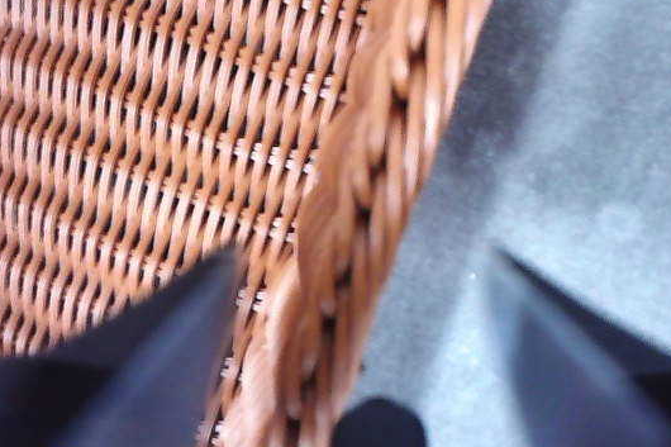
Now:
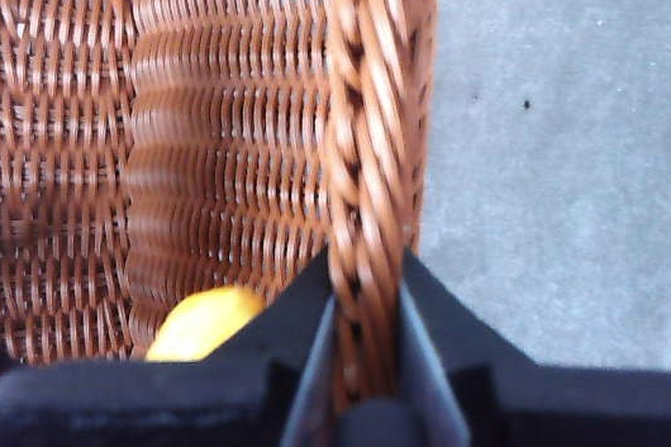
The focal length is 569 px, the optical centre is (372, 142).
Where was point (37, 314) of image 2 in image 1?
out of view
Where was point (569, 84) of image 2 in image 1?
[423, 348]
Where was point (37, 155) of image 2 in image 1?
out of view
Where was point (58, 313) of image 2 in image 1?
out of view
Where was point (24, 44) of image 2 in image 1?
out of view
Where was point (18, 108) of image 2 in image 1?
out of view
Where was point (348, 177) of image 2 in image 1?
moved
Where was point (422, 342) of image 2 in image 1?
on the gripper
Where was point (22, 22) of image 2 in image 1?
out of view
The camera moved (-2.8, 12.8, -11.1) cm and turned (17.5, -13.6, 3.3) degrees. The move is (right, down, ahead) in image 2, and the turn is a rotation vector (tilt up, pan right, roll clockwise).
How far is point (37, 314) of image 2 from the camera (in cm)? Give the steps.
Match in image 1: out of view, so can't triangulate
Estimated depth ≈ 23.0 cm
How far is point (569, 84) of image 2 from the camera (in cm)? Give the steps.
Match in image 1: (423, 348)
Lens distortion: small
With the camera's turn undone = (423, 348) rotated by (-17.5, 13.6, -3.3) degrees = (611, 591)
Parallax in y = 591 - 84 = 507 px
Pixels from centre = 591 - 142 = 449 px
Depth = (focal length · move down - pixels from centre · move ahead) / parallax = (569 · 12.8 - 449 · (-11.1)) / 507 = (7283.2 - (-4983.9)) / 507 = 12267.1 / 507 = 24.2 cm
